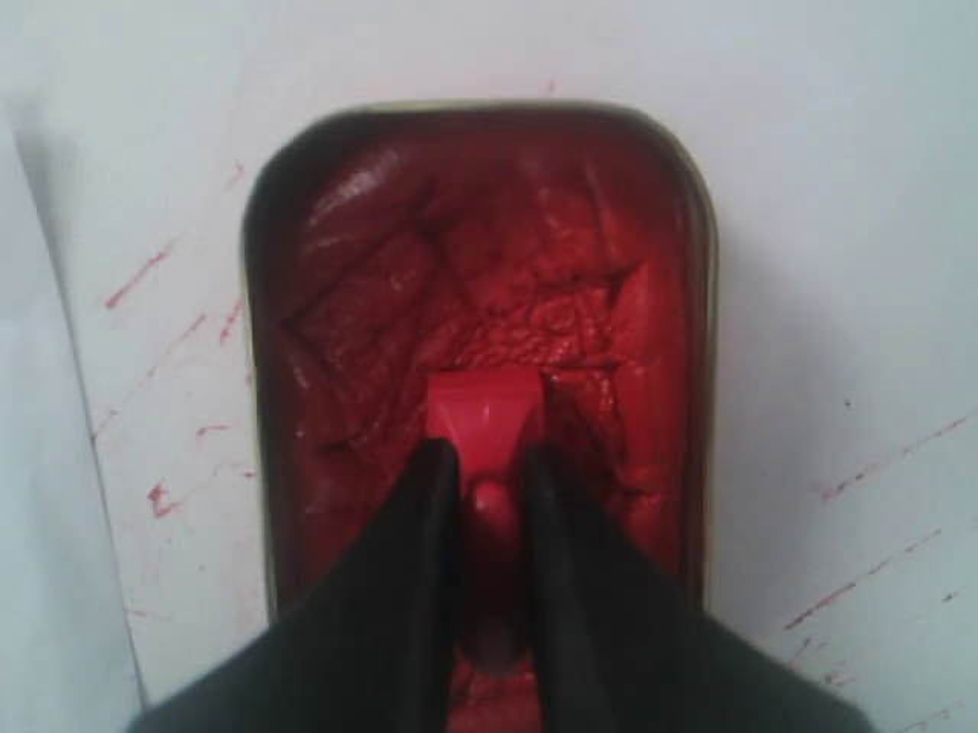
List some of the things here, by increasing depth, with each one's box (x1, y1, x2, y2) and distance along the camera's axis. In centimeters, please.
- rectangular metal tin: [241, 101, 717, 618]; 13.0 cm
- white paper sheet: [0, 110, 139, 733]; 16.1 cm

